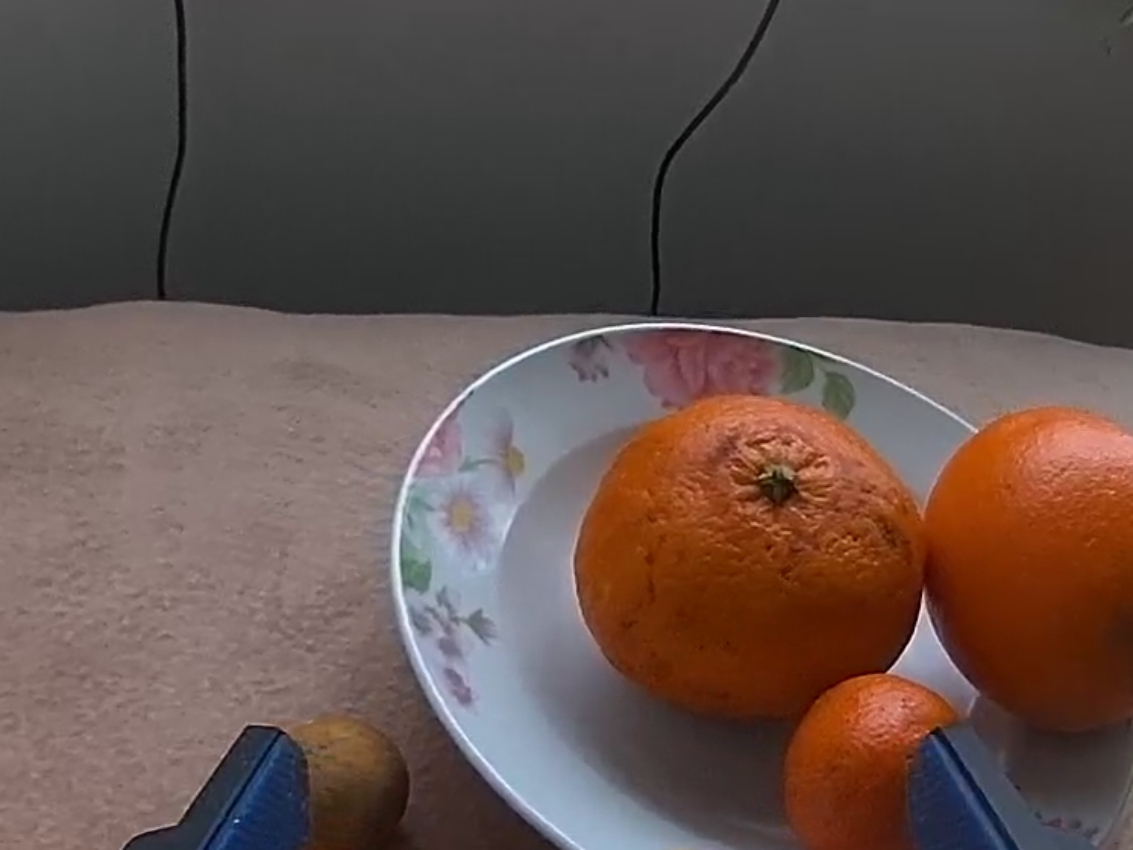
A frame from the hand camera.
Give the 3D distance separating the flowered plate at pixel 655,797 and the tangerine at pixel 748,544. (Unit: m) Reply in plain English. Measured point to point, the flowered plate at pixel 655,797 and the tangerine at pixel 748,544 are 0.053 m apart.
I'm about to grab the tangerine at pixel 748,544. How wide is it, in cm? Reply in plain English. The true width of the tangerine at pixel 748,544 is 6.9 cm.
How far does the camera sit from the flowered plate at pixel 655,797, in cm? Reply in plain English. The camera sees the flowered plate at pixel 655,797 at a depth of 17.4 cm.
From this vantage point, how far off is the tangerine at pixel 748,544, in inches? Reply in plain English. Seen from the camera, the tangerine at pixel 748,544 lies at a depth of 6.6 in.
